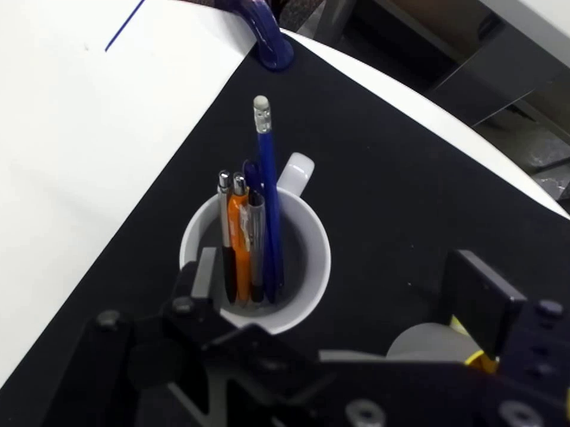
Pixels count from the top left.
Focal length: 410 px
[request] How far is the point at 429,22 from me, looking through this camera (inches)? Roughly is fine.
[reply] 27 inches
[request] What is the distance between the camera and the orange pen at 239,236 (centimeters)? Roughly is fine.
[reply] 24 centimeters
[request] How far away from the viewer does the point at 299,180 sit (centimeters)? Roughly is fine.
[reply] 26 centimeters
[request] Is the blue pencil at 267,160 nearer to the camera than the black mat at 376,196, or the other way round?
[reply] The blue pencil
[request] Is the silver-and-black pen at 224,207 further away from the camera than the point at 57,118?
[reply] No
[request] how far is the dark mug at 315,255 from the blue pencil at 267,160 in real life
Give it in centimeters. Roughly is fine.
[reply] 7 centimeters
